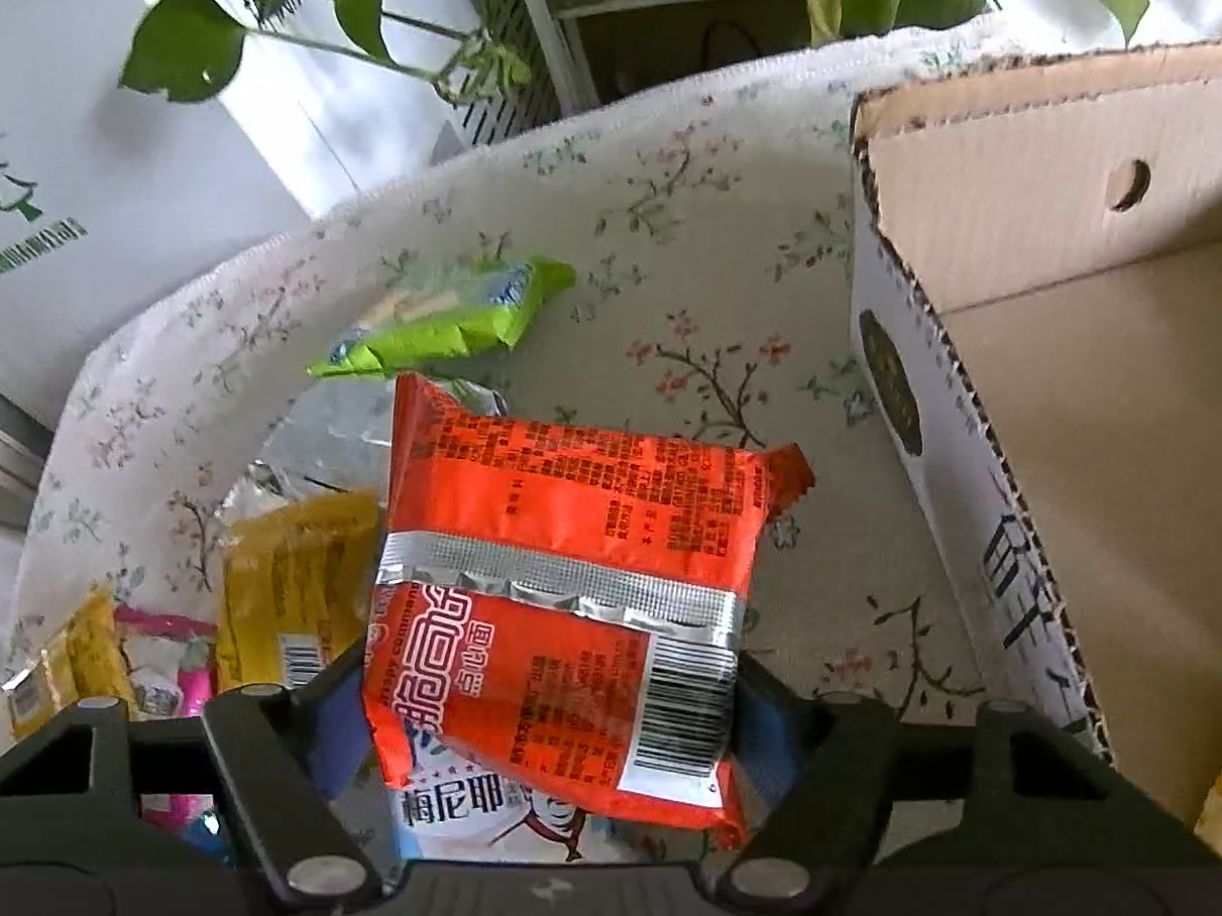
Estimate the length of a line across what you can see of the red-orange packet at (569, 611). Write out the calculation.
Physical size ≈ 6.4 cm
Edge pixels: (378, 575), (736, 644)
Size in the image = √((736 - 378)² + (644 - 575)²) = 365 px
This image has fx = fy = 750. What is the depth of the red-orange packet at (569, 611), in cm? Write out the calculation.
Depth = focal length · physical size / size in the image = 750 · 6.4 / 365 = 13.2 cm
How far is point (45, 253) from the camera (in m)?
0.385
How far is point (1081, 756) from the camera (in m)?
0.065
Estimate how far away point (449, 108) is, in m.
0.459
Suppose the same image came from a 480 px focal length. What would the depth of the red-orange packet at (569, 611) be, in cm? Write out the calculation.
Depth = focal length · physical size / size in the image = 480 · 6.4 / 365 = 8.4 cm
